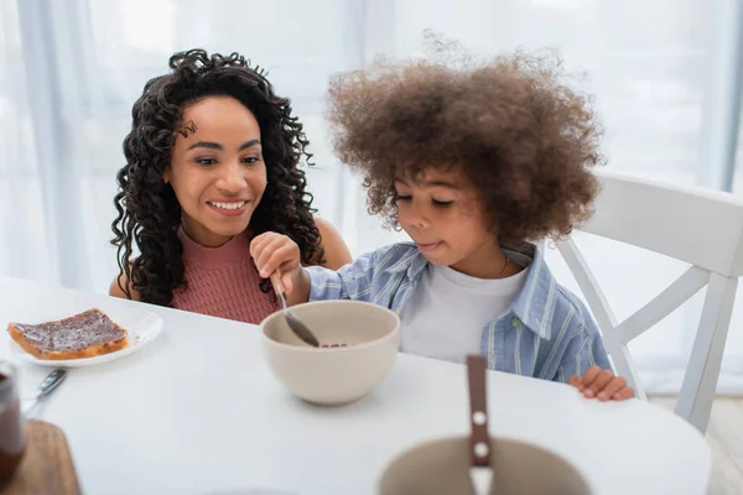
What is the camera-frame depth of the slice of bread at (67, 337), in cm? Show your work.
Opposite edges: (21, 348), (126, 330)
True size across the view ≈ 13.3 cm
Size in pixels = √((126 − 21)² + (348 − 330)²) = 107 px
Focal length ≈ 700 px
Distance from the camera = focal length × true size / size in pixels = 700 × 13.3 / 107 = 87.0 cm
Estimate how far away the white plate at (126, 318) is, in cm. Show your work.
Opposite edges: (21, 359), (162, 319)
True size across the view ≈ 19.0 cm
Size in pixels = √((162 − 21)² + (359 − 319)²) = 147 px
Distance from the camera = focal length × true size / size in pixels = 700 × 19.0 / 147 = 90.5 cm
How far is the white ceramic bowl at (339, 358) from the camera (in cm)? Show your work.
Opposite edges: (262, 342), (399, 342)
True size across the view ≈ 13.1 cm
Size in pixels = 399 − 262 = 137 px
Distance from the camera = focal length × true size / size in pixels = 700 × 13.1 / 137 = 66.9 cm
